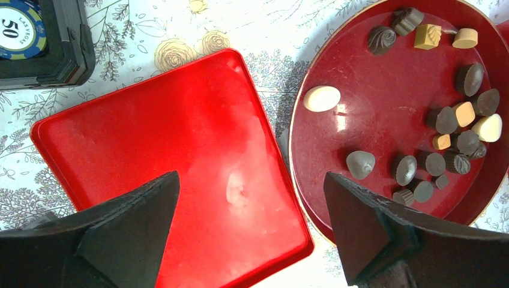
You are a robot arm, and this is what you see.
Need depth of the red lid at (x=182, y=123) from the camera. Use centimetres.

25.5 centimetres

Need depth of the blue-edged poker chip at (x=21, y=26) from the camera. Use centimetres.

17.5 centimetres

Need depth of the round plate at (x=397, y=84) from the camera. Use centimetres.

29.6 centimetres

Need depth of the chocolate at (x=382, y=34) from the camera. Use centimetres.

26.5 centimetres

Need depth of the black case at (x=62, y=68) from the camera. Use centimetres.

18.0 centimetres

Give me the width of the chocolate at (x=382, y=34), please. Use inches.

1.0 inches

